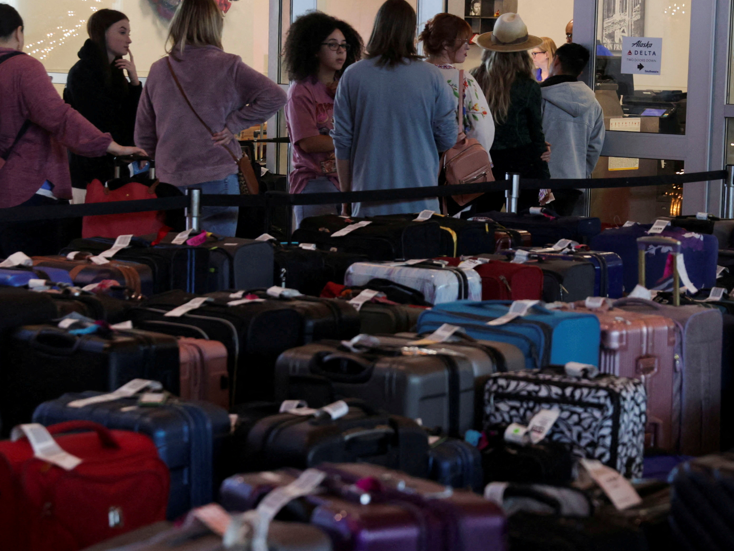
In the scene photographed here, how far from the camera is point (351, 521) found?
2.13 meters

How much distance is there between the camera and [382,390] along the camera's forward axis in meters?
3.21

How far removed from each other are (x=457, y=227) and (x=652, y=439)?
173 centimetres

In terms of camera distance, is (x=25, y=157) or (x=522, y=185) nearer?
(x=25, y=157)

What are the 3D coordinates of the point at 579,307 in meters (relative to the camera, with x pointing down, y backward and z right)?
(0.09, -4.03, 0.63)

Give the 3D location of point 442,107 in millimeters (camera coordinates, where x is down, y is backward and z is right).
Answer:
(-733, -6027, 330)

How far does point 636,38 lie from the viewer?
9.30 m

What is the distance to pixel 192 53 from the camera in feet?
19.8

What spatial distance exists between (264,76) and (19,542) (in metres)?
3.64

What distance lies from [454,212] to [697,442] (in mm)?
3296

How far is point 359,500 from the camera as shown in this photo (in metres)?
2.23

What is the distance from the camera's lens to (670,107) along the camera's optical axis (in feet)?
30.4

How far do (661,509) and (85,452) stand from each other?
43.2 inches

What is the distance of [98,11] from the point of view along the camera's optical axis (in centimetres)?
666

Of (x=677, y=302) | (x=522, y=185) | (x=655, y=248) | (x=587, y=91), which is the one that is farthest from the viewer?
(x=587, y=91)

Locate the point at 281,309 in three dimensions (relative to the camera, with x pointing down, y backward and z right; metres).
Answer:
(0.09, -3.83, -0.24)

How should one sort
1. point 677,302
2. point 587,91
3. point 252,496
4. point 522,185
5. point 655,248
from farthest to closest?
1. point 587,91
2. point 522,185
3. point 655,248
4. point 677,302
5. point 252,496

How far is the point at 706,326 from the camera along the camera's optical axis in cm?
401

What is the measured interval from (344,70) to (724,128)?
334cm

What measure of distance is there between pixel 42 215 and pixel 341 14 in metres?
5.16

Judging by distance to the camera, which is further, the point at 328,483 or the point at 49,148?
the point at 49,148

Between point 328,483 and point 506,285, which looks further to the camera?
point 506,285

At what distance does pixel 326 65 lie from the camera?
679 cm
